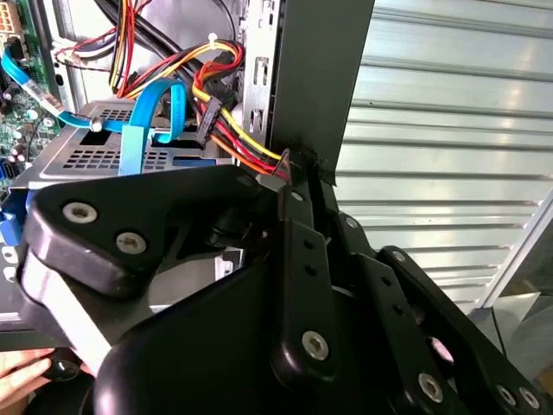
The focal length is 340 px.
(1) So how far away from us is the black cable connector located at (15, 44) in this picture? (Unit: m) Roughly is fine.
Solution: 0.24
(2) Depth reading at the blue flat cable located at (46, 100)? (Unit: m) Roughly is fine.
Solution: 0.23
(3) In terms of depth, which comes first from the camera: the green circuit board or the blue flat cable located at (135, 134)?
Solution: blue flat cable
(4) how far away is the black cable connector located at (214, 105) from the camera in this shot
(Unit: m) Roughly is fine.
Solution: 0.15
